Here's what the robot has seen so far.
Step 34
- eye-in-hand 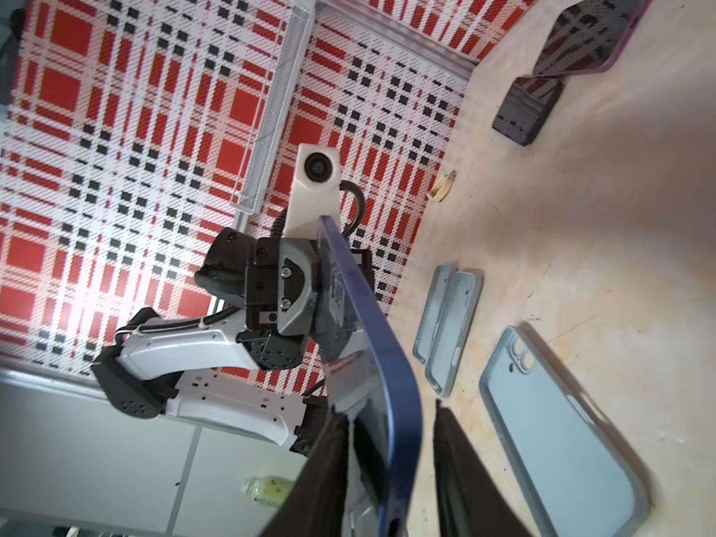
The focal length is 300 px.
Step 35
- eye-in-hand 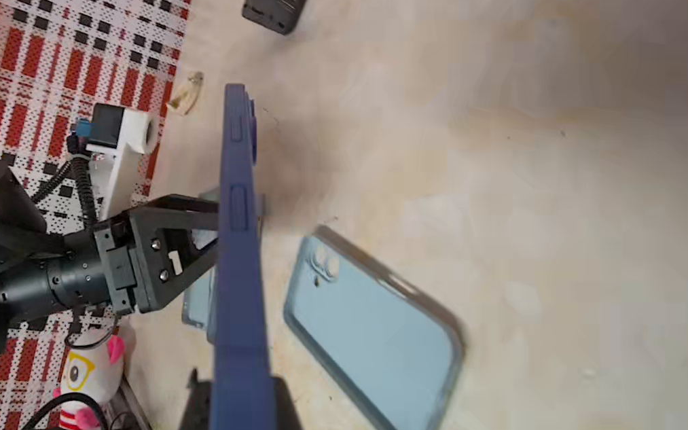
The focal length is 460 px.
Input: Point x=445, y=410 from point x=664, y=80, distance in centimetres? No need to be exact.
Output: 18
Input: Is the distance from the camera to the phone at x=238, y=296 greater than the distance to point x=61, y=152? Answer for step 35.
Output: No
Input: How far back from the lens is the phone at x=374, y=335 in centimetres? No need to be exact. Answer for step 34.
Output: 8
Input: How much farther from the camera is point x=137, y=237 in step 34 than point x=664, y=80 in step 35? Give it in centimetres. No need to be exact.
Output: 58
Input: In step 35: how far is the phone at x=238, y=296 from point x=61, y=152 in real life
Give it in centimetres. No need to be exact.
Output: 80
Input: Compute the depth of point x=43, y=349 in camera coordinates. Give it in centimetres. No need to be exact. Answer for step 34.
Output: 84
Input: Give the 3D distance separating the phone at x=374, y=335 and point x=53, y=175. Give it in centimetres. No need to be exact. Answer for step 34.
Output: 100
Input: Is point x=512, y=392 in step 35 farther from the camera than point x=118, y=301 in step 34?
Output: No
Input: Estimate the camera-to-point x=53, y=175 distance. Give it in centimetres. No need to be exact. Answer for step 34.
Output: 77
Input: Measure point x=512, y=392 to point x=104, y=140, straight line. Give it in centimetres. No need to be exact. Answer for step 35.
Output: 29
